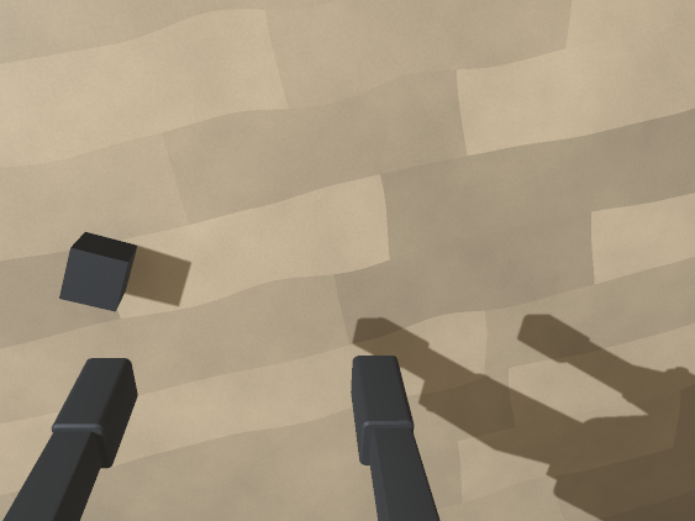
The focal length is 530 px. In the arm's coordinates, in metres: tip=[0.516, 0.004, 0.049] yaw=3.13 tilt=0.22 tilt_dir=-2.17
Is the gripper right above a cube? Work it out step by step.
Cube: pixel (98, 272)
Spot straight below the gripper: (238, 261)
Error right in the picture ≈ -0.047 m
Error up in the picture ≈ 0.005 m, ignoring height (the point only appears below the landing spot because of the viewpoint)
Picture right, in the arm's axes = (cos(yaw), sin(yaw)) = (cos(3.13), sin(3.13)) = (-1.000, 0.012)
Picture up, in the arm's axes = (-sin(yaw), cos(yaw)) = (-0.012, -1.000)
Move = error right * picture right + error up * picture up = -0.047 * (-1.000, 0.012) + 0.005 * (-0.012, -1.000) = (0.047, -0.006) m
New position = tip + move = (0.516, 0.004) + (0.047, -0.006) = (0.563, -0.002) m
Distance to move = sqrt(0.047^2 + (-0.006)^2) = 0.047 m
Lined up (within 0.02 m)? 0.047 >= 0.02, so no
